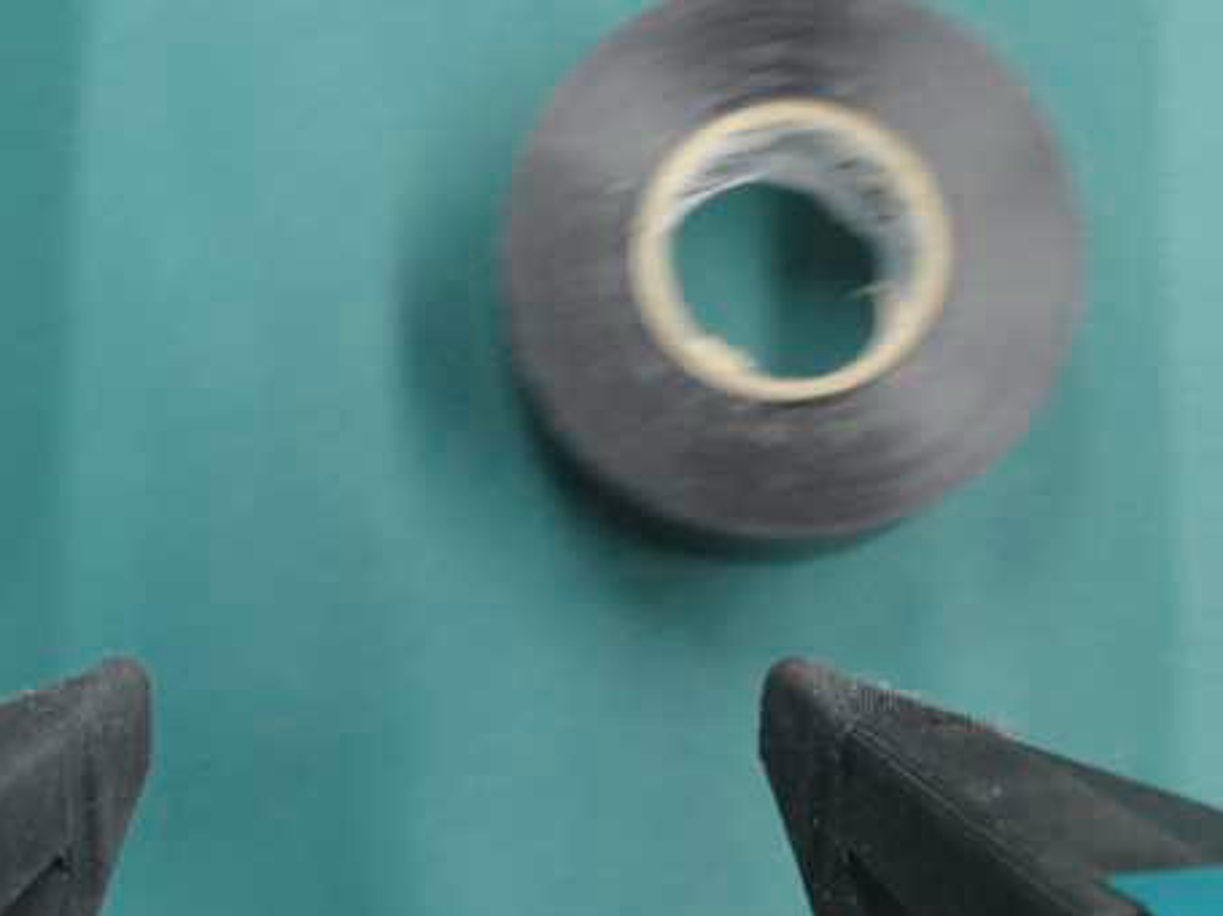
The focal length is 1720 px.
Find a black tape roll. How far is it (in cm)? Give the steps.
Position in the image: (866, 106)
Endpoints: (507, 269), (1081, 269)
Apparent span = 1081 − 507 = 574 px
Physical span ≈ 6.9 cm
Distance = focal length × physical span / apparent span = 1720 × 6.9 / 574 = 20.7 cm
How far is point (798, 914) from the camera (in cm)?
21.6
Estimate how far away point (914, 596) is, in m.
0.220
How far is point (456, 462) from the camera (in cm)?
22.3
